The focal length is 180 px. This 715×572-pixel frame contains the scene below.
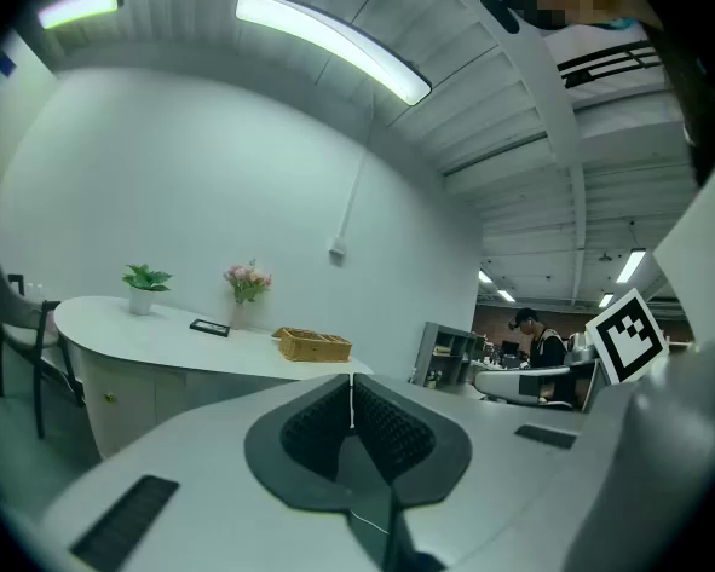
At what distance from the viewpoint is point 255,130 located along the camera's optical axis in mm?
882

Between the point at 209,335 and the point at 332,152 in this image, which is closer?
the point at 209,335

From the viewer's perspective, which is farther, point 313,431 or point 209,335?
point 209,335

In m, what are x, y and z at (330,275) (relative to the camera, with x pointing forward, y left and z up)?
(1.177, 0.173, 0.071)

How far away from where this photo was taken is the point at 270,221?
3.197ft

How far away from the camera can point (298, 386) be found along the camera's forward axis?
8.8 centimetres

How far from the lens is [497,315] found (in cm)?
501.7

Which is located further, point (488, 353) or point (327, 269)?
point (488, 353)

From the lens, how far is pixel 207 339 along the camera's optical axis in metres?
0.552

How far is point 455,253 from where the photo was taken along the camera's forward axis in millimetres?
1954

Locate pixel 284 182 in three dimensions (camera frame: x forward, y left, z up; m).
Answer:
(1.007, 0.451, 0.654)

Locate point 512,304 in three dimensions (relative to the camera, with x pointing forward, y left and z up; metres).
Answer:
(4.734, -4.810, -0.564)

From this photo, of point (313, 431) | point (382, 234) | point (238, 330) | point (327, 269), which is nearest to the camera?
point (313, 431)

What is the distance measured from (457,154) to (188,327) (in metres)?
2.628

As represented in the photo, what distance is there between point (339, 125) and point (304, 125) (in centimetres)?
30.9

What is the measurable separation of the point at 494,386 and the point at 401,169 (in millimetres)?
1837

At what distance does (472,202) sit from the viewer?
2.212 m

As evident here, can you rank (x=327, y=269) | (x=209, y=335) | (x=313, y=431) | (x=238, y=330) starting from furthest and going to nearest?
(x=327, y=269), (x=238, y=330), (x=209, y=335), (x=313, y=431)

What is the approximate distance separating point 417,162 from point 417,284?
127.9 cm

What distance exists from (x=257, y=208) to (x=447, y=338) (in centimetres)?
191.3

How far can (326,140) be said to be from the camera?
3.732 ft

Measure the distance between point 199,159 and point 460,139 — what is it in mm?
2232

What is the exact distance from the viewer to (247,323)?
3.007ft
